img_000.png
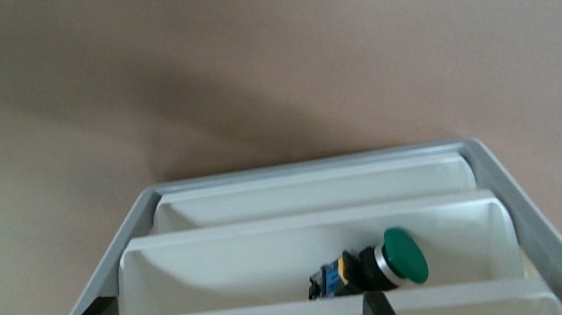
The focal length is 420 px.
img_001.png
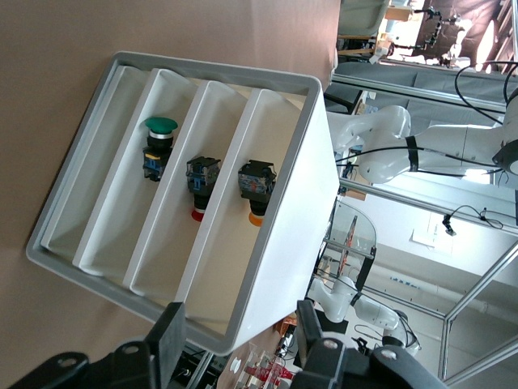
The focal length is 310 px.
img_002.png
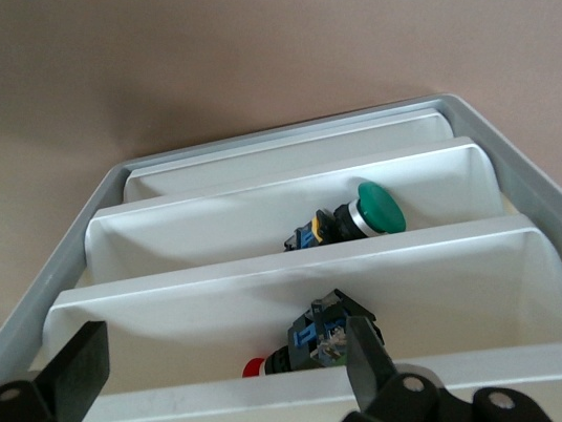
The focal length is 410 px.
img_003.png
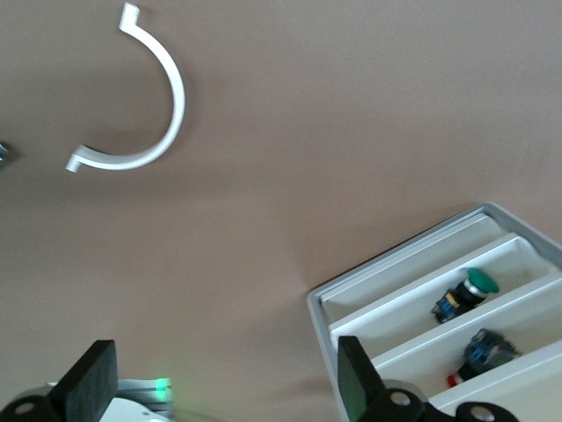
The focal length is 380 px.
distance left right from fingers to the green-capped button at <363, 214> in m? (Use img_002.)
Close to 0.075m to the right.
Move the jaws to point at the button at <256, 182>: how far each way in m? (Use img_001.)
Roughly 0.005m to the right and 0.063m up.
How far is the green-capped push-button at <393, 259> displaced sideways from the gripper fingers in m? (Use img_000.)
Just about 0.087m to the right.
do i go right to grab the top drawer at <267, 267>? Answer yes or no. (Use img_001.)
yes
